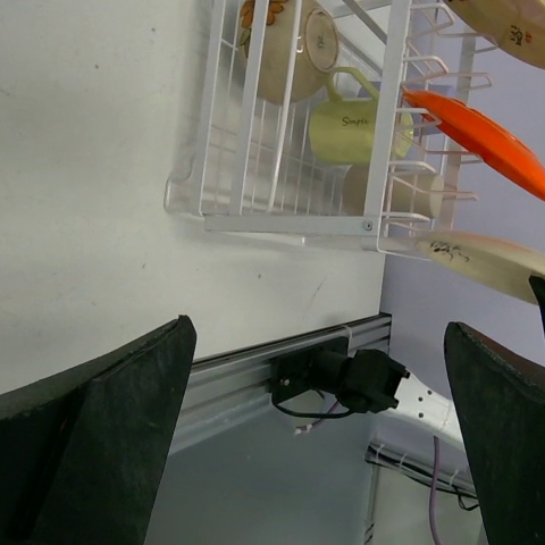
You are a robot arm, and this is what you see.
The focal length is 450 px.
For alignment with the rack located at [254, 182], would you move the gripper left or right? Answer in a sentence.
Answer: The side of the gripper that the rack located at [254, 182] is on is the left.
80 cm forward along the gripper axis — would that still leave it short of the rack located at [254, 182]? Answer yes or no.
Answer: No.
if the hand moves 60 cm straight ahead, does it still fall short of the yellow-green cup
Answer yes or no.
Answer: No.
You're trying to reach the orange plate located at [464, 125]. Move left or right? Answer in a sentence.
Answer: To bring the tool in line with the orange plate, nudge it right.
